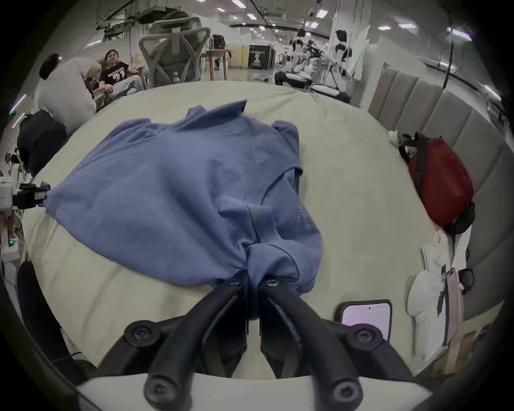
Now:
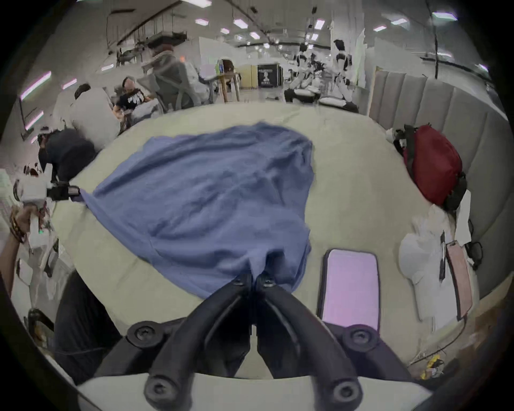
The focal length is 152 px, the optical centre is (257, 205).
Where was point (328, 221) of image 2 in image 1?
[345, 261]
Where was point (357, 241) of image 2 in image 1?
[373, 285]
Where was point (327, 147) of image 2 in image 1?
[334, 145]
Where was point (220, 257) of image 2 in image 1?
hidden
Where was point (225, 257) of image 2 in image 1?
hidden
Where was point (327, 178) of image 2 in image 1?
[340, 193]
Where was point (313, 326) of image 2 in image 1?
on the gripper
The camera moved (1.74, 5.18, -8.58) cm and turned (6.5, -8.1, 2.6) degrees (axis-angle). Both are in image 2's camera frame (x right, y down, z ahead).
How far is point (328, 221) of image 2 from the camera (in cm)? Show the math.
Match in image 1: (345, 261)
Lens distortion: too large to triangulate
Depth ≈ 21.3 cm
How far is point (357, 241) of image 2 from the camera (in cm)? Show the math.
Match in image 1: (373, 285)
Lens distortion: too large to triangulate
Depth ≈ 18.5 cm
